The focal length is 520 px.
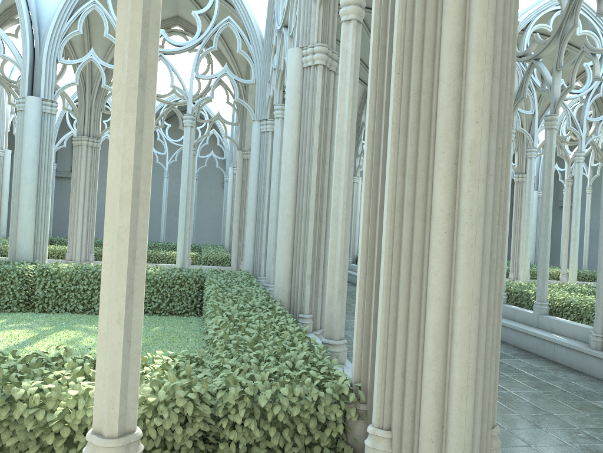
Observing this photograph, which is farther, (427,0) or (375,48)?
(375,48)

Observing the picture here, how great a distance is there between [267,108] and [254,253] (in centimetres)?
302

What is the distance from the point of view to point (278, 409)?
117 inches

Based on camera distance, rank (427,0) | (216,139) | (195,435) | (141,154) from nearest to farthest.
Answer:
1. (141,154)
2. (427,0)
3. (195,435)
4. (216,139)

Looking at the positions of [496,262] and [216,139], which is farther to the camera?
[216,139]

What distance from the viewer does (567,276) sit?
18138mm

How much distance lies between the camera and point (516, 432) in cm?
502

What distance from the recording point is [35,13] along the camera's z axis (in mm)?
10329

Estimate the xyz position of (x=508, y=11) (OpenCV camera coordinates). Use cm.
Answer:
(110, -114, 277)

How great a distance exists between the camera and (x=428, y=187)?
267 cm

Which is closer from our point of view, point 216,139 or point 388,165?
point 388,165

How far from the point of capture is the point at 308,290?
20.6 feet

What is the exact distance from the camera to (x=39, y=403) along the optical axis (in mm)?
2799

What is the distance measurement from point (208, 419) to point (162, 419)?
261 millimetres

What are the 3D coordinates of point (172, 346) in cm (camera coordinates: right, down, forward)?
(-182, 169, 737)

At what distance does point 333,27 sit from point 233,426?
5.17 meters

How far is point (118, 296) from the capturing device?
2.44m

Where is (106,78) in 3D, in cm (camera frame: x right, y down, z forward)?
(-554, -420, 1488)

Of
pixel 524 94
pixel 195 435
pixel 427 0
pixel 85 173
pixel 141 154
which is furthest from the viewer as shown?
pixel 85 173

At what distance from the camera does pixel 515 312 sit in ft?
31.8

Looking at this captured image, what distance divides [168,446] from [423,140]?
2168 mm

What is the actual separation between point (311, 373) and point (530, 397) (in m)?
4.07

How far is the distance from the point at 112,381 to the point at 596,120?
43.7 ft
